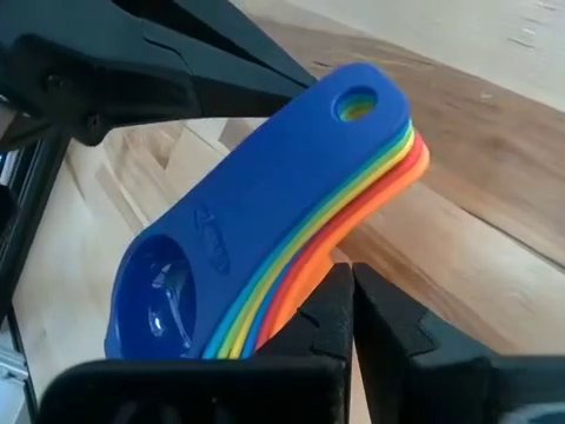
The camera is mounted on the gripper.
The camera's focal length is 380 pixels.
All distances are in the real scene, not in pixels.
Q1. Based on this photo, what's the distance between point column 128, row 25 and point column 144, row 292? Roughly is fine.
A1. 9 centimeters

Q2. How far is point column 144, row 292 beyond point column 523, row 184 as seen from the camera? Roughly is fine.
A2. 2 centimeters

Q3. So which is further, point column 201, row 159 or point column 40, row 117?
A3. point column 201, row 159

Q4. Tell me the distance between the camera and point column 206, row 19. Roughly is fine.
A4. 11 centimeters

